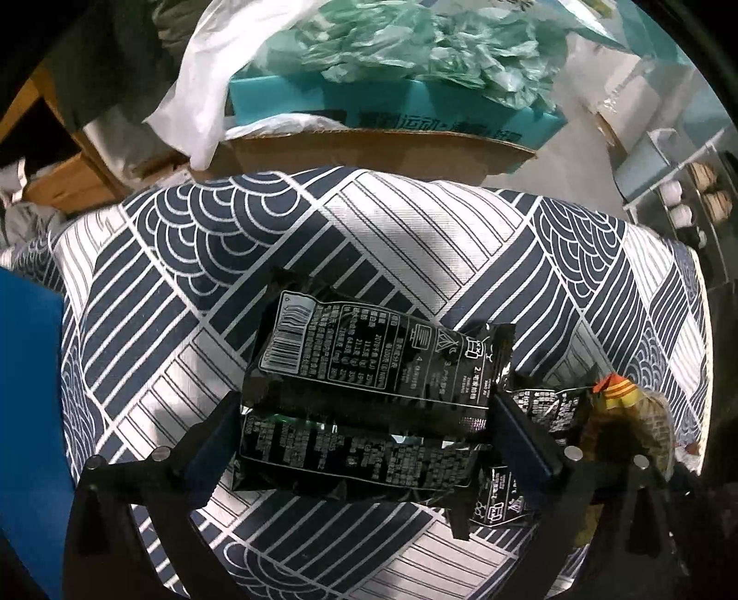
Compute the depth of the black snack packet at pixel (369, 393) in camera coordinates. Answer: Approximately 94 millimetres.
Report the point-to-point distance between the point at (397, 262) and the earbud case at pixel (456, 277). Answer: I don't see an earbud case.
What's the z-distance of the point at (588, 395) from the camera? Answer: Close to 96 millimetres.
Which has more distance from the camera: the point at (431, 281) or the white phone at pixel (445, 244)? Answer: This image doesn't seem to have a white phone in it.
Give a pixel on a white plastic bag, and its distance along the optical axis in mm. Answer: (207, 93), 156 millimetres
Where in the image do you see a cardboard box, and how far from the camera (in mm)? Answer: (369, 153), 251 millimetres
